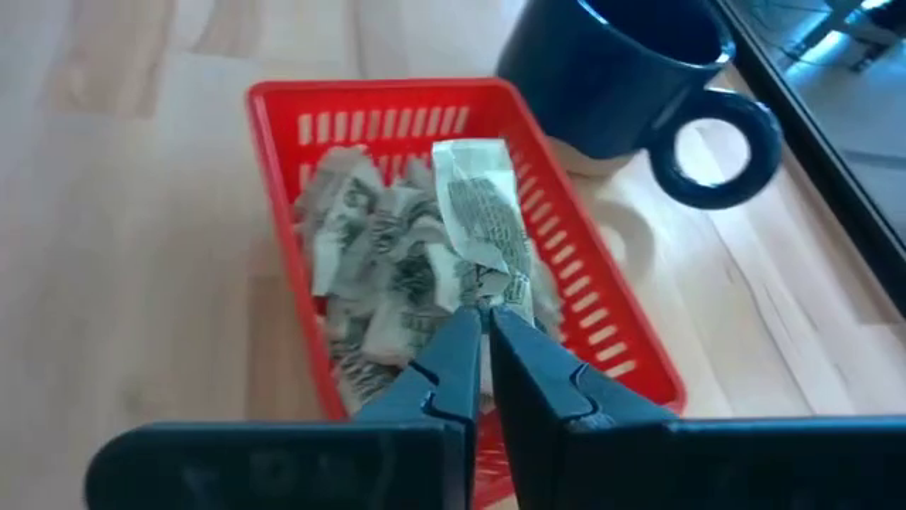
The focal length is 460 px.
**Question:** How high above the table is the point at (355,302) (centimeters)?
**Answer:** 3.5

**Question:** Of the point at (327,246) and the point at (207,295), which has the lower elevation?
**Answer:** point at (207,295)

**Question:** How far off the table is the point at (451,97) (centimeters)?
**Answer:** 5.3

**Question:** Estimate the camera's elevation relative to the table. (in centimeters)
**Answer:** 17.9

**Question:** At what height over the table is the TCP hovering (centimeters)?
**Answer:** 8.4

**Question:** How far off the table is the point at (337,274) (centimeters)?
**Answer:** 3.4

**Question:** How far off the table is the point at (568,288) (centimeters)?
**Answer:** 3.4

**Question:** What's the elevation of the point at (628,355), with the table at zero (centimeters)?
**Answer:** 4.4

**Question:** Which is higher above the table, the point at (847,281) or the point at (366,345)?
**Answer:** point at (366,345)

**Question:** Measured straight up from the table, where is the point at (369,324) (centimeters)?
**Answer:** 3.7

